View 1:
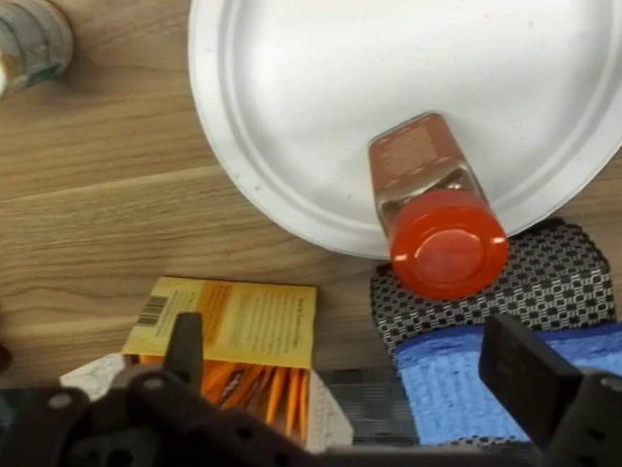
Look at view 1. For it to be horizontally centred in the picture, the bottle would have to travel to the left.
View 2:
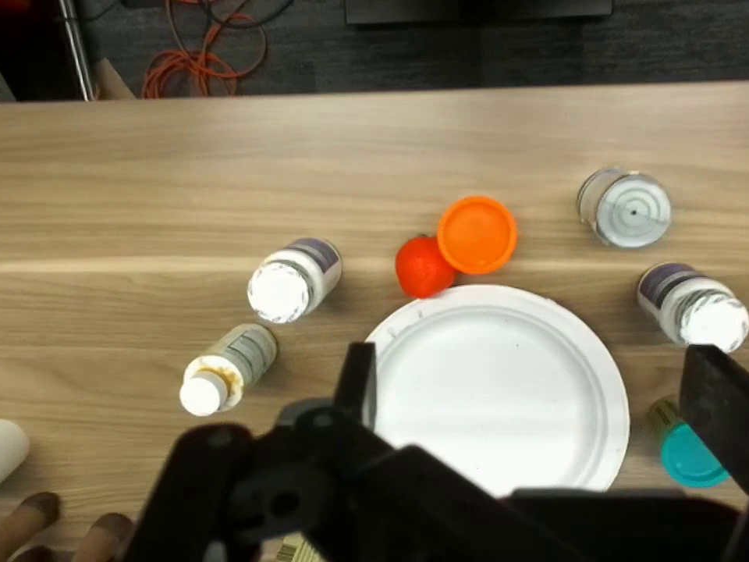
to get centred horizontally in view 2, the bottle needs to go right.
